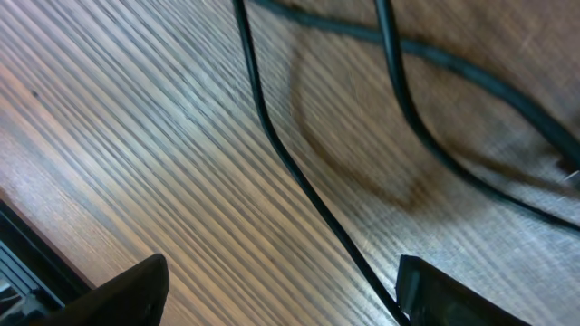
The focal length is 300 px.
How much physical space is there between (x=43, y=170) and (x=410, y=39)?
0.231 m

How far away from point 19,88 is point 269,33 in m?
0.164

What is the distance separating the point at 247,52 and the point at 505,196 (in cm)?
9.7

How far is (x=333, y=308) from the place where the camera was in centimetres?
13.8

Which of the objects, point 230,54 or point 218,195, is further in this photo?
point 218,195

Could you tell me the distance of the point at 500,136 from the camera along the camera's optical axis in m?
0.085

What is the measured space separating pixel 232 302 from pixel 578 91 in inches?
6.72

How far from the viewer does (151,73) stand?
127mm

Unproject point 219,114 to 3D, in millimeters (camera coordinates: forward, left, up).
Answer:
(121, 28, 20)

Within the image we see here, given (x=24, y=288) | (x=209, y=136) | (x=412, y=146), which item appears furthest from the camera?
(x=24, y=288)

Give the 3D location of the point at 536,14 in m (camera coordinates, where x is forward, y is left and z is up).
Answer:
(0.073, -0.062, 0.037)

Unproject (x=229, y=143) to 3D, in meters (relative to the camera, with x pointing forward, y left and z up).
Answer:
(0.125, 0.024, 0.008)

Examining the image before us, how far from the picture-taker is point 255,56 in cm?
10.5

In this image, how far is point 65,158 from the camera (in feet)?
0.583

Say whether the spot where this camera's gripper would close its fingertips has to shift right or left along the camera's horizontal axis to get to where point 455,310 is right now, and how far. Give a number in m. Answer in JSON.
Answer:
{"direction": "right", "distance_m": 0.039}

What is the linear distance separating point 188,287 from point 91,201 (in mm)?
82

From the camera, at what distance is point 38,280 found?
23.0cm

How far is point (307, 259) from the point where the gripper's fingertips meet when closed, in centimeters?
4.0

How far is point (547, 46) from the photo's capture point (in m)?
0.074

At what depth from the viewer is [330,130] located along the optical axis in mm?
105

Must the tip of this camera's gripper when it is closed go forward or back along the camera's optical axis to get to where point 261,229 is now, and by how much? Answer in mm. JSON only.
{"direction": "forward", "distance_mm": 41}

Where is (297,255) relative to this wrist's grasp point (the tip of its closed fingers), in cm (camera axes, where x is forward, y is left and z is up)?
(3.9, -0.5, -0.8)

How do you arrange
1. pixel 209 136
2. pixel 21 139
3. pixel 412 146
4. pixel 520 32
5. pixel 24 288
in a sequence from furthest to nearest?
pixel 24 288
pixel 21 139
pixel 209 136
pixel 412 146
pixel 520 32

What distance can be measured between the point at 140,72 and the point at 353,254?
12.0 cm

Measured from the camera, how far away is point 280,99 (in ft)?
0.354

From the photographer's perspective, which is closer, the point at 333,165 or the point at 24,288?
the point at 333,165

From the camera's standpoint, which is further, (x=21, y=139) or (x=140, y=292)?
(x=21, y=139)
